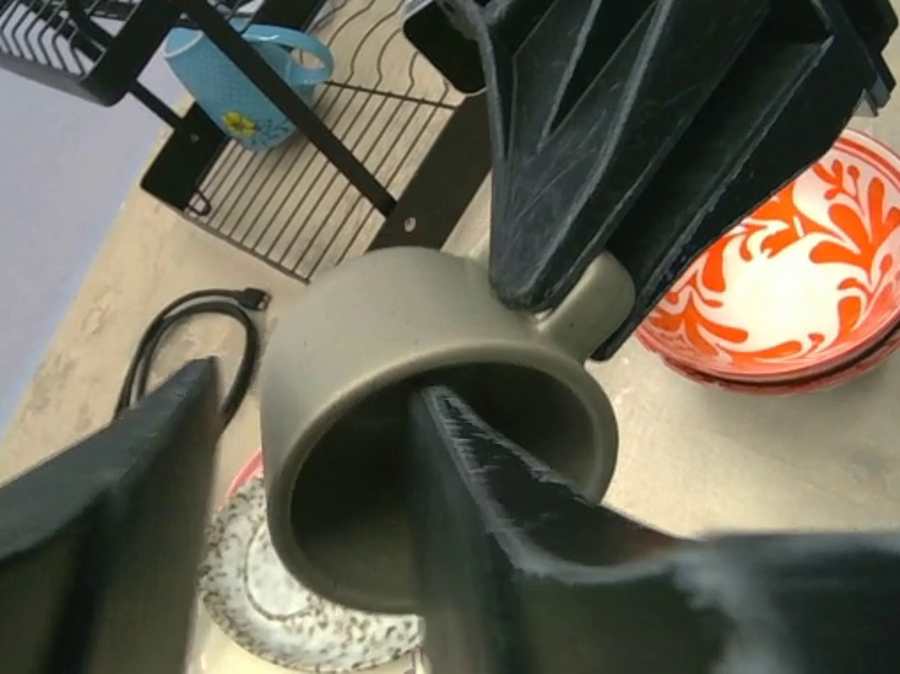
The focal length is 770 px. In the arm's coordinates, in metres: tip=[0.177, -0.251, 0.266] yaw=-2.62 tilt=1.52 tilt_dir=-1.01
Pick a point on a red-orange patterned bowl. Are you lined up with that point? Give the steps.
Red-orange patterned bowl: pixel (787, 301)
Going straight down, the gripper lands at: (309, 379)
Error right in the picture ≈ 0.078 m
Error up in the picture ≈ 0.113 m
Picture right, in the arm's axes = (cos(yaw), sin(yaw)) = (cos(-2.62), sin(-2.62)) = (-0.867, -0.498)
Picture up, in the arm's axes = (-sin(yaw), cos(yaw)) = (0.498, -0.867)
Move = error right · picture right + error up · picture up = 0.078 · (-0.867, -0.498) + 0.113 · (0.498, -0.867) = (-0.011, -0.137) m
New position = tip + move = (0.177, -0.251) + (-0.011, -0.137) = (0.166, -0.388) m
Length of the move = √((-0.011)² + (-0.137)²) = 0.137 m
Lined up (within 0.02 m)? 0.137 ≥ 0.02, so no
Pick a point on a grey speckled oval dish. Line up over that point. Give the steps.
Grey speckled oval dish: pixel (292, 628)
Going straight down, the gripper lands at: (309, 379)
Error right in the picture ≈ -0.198 m
Error up in the picture ≈ 0.020 m, after correcting for the viewing angle (in raw pixels, the point is below the landing spot)
Picture right, in the arm's axes = (cos(yaw), sin(yaw)) = (cos(-2.62), sin(-2.62)) = (-0.867, -0.498)
Picture up, in the arm's axes = (-sin(yaw), cos(yaw)) = (0.498, -0.867)
Move = error right · picture right + error up · picture up = -0.198 · (-0.867, -0.498) + 0.020 · (0.498, -0.867) = (0.182, 0.081) m
New position = tip + move = (0.177, -0.251) + (0.182, 0.081) = (0.359, -0.170) m
Length of the move = √(0.182² + 0.081²) = 0.199 m
Already lined up (within 0.02 m)? 0.199 ≥ 0.02, so no
